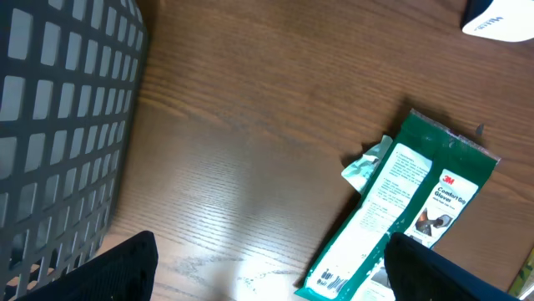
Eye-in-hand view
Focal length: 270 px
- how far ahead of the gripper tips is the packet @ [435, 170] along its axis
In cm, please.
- Something like 22.3 cm.
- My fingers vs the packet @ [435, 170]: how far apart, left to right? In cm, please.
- 21.0 cm to the right, roughly.
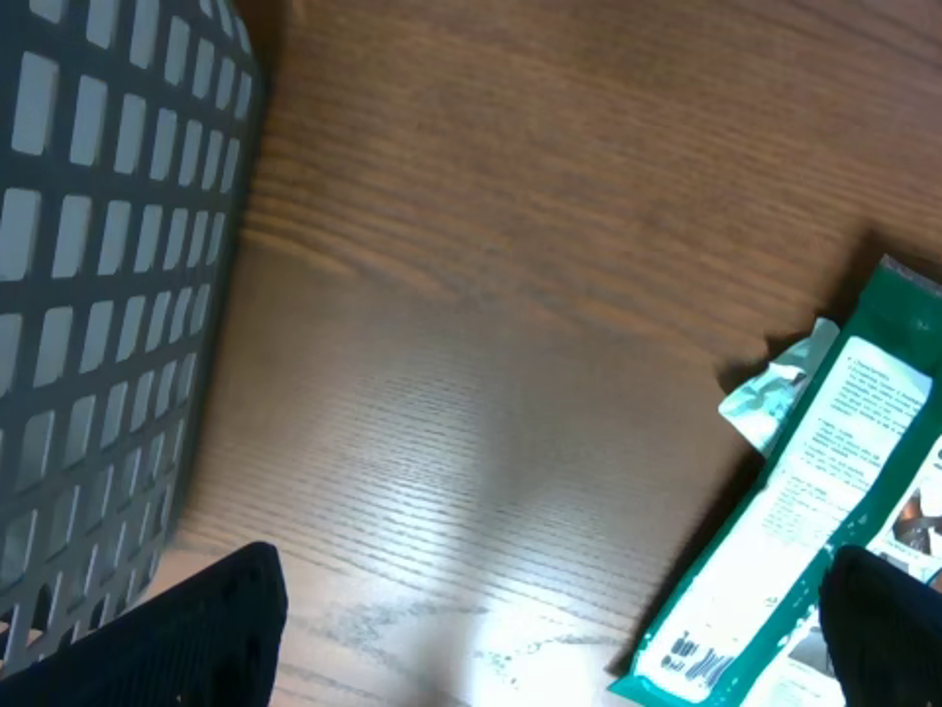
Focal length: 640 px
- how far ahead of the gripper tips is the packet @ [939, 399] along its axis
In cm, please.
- Something like 22.3 cm.
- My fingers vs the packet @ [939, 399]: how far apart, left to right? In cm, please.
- 21.0 cm to the right, roughly.
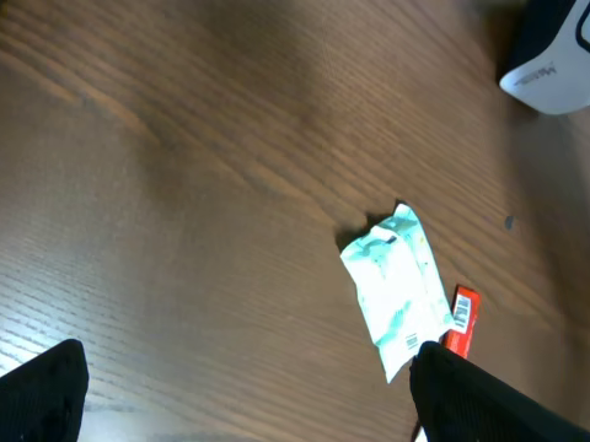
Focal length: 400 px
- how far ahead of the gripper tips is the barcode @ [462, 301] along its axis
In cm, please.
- Something like 23.5 cm.
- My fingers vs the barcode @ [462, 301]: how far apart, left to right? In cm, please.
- 20.7 cm to the right, roughly.
